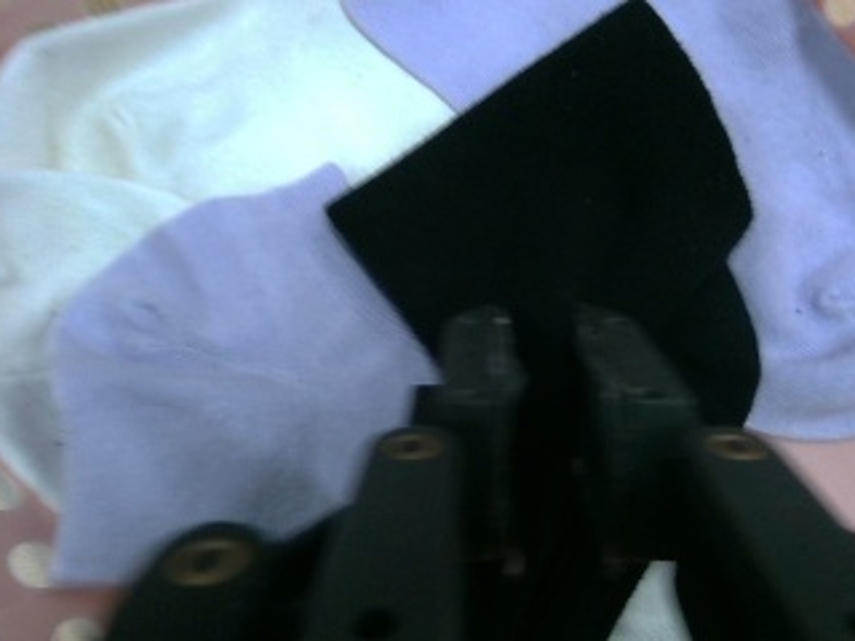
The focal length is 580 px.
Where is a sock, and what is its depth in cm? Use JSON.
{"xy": [239, 361], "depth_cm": 12.0}
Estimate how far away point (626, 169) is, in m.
0.12
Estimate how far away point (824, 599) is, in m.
0.05
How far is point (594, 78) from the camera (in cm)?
11.9
